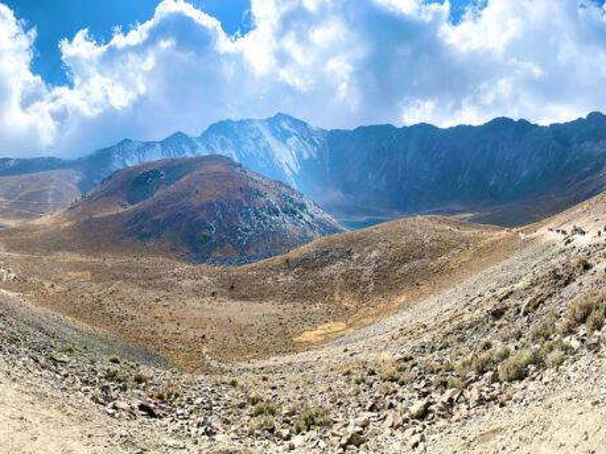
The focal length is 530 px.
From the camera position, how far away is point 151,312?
2436 inches

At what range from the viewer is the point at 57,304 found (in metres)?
56.5

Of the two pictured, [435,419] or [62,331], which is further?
[62,331]

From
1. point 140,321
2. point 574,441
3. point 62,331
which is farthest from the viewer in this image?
point 140,321

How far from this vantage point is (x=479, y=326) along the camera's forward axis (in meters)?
26.3

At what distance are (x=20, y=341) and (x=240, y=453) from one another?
13.7 metres

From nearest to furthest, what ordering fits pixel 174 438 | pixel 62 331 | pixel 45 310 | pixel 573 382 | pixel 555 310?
1. pixel 573 382
2. pixel 174 438
3. pixel 555 310
4. pixel 62 331
5. pixel 45 310

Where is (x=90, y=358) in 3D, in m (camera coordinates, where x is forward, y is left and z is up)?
(27.11, 11.04, -6.83)

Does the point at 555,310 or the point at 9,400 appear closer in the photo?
the point at 9,400

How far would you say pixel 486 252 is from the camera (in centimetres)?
6181

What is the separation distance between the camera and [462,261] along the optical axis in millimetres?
63320

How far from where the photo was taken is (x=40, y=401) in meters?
16.9

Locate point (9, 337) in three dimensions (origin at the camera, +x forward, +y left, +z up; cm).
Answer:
(2420, 1369, -516)

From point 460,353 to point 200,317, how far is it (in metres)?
41.9

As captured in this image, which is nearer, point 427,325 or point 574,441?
point 574,441

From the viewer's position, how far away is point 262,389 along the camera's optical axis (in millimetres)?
25960

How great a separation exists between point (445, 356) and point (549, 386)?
30.1 feet

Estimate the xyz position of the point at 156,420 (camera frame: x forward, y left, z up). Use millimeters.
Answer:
(18986, 5299, -6994)

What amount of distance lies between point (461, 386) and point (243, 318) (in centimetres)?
4412

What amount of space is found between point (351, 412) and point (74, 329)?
2460 centimetres

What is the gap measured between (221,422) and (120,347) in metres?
19.5

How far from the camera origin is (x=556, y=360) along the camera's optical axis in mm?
16186

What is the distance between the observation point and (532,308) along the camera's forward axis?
2427 cm
